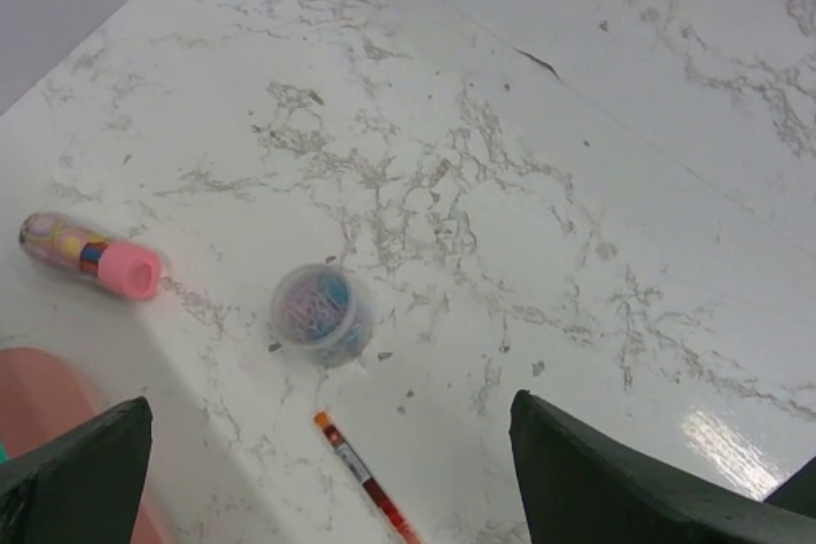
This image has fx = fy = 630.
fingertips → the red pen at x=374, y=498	28 cm
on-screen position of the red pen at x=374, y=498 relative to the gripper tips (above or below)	below
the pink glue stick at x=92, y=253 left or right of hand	left
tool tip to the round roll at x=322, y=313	27 cm
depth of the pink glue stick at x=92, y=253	51 cm
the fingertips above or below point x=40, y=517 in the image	above
